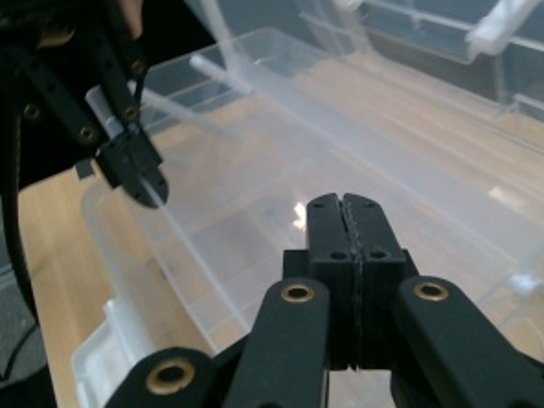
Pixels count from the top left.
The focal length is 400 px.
- point (x=122, y=160) z-depth: 20.8 centimetres.
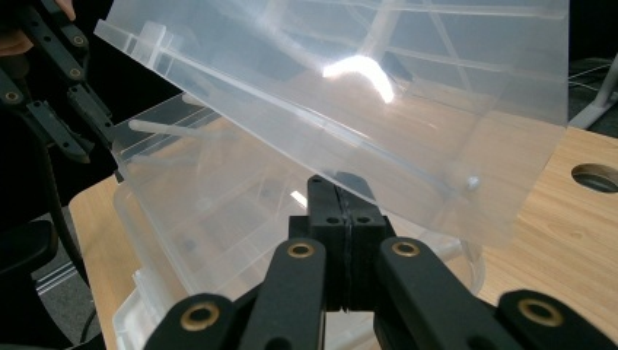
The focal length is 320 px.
- point (x=591, y=209) z-depth: 33.2 centimetres.
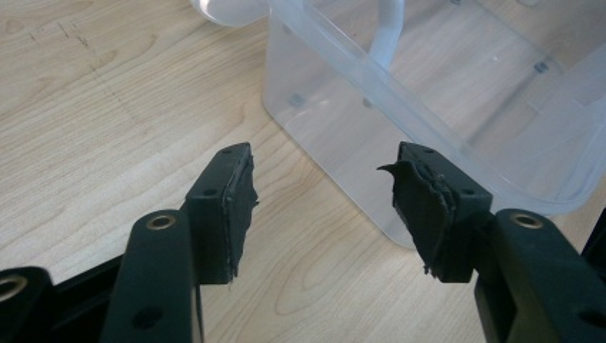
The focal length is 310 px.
- point (x=548, y=227) z-depth: 6.8 centimetres.
